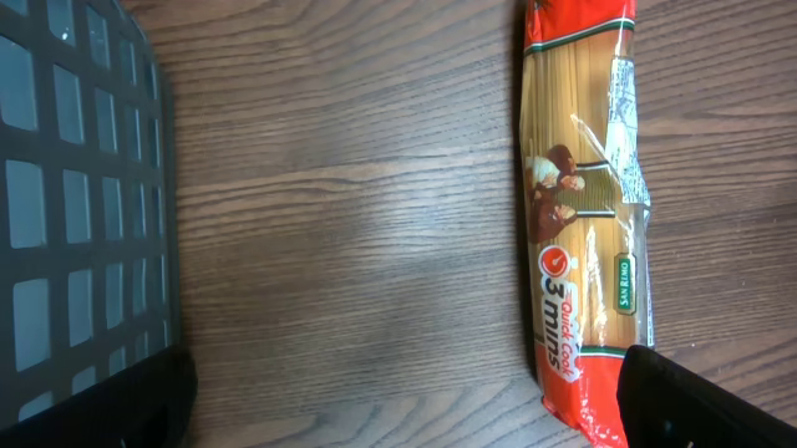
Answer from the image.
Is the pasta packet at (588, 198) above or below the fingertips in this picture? above
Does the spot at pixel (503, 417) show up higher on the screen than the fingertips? no
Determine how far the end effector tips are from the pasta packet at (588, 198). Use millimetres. roughly 173mm
